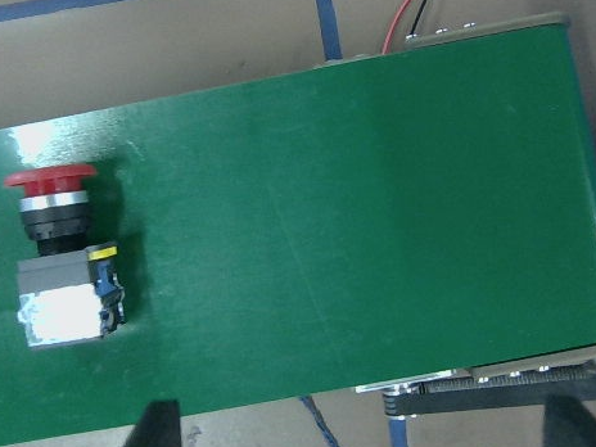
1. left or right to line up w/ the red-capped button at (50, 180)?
left
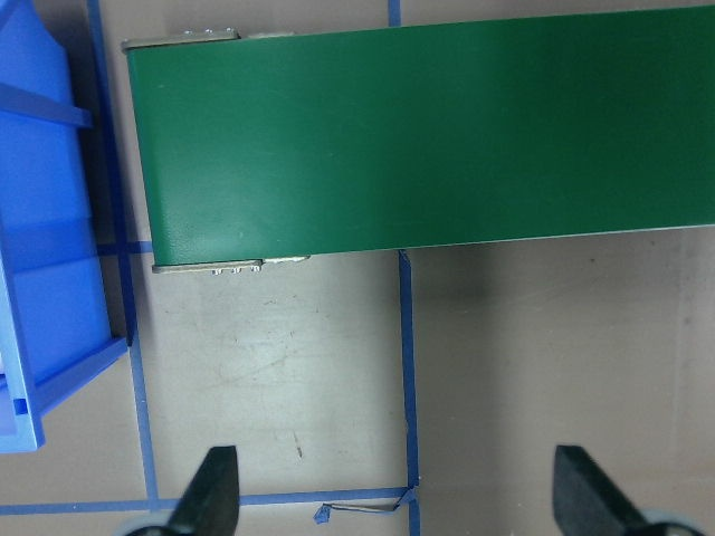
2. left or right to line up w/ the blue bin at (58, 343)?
left
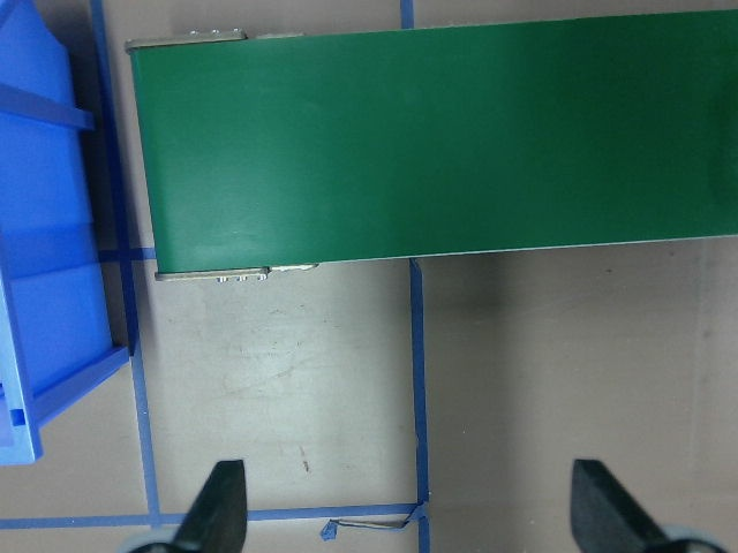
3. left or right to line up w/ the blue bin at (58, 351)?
left
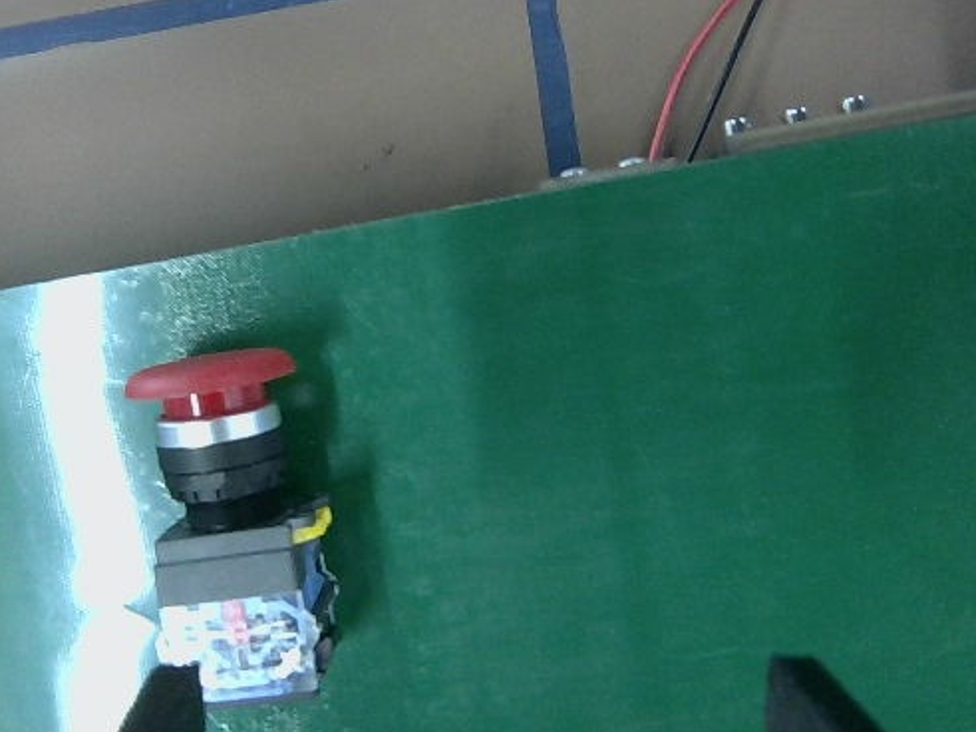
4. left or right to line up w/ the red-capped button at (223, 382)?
left
